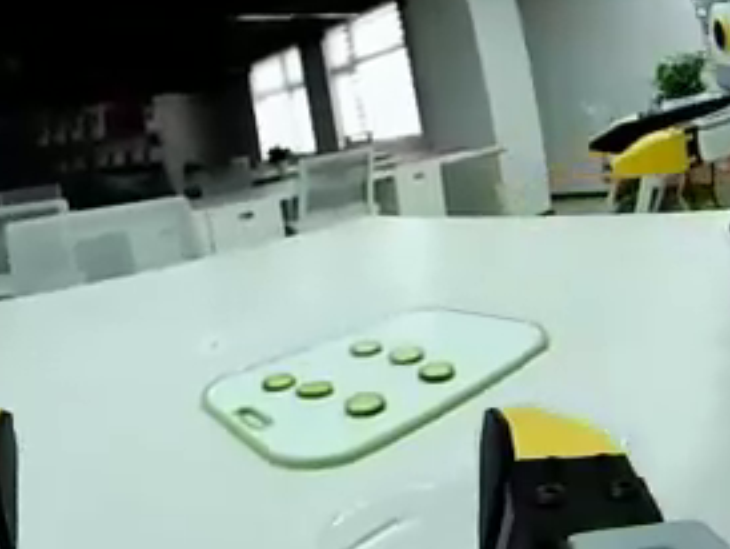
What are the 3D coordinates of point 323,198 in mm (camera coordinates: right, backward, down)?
(-210, -2852, -386)

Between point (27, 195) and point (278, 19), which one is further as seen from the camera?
point (278, 19)

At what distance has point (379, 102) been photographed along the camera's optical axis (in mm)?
5391

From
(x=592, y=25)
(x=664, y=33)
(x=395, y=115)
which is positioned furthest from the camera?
(x=395, y=115)

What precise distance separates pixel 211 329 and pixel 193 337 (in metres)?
0.033

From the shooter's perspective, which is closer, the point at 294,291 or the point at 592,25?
the point at 294,291

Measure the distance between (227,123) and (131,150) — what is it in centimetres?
91.7

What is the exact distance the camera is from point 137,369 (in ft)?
1.861

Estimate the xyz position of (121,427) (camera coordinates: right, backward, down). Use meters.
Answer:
(-0.195, -0.433, 0.138)

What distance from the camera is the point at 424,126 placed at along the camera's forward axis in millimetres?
4875

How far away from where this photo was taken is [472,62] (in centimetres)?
428.1

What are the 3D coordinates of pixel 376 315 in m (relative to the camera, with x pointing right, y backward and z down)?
(0.015, -0.671, 0.049)

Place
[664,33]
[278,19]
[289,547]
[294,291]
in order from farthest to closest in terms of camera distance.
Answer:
[278,19] > [664,33] > [294,291] > [289,547]

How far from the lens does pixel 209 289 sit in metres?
0.920

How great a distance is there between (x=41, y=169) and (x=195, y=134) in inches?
53.02

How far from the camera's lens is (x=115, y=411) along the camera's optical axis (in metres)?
0.461

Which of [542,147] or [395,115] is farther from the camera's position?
[395,115]

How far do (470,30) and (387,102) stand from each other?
1321 millimetres

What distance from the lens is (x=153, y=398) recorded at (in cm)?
49.2

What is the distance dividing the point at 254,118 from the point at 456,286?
4.410 meters

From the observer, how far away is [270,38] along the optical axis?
189.80 inches

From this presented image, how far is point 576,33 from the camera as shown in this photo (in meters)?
4.597

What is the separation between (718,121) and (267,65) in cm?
500.8
